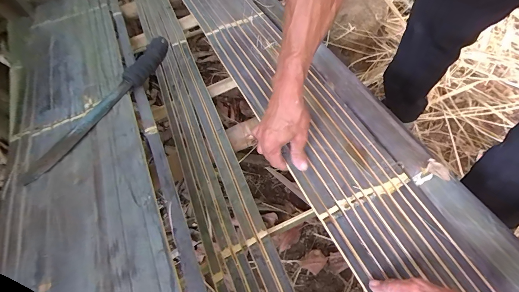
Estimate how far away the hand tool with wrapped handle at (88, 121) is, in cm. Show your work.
Edge pixels: (167, 40), (26, 185)
Real size ~ 36.3 cm
Size in the image = sqrt((167 - 26)**2 + (185 - 40)**2) = 202 px
Focal length ~ 280 px
Depth = focal length * real size / size in the image = 280 * 36.3 / 202 = 50.3 cm
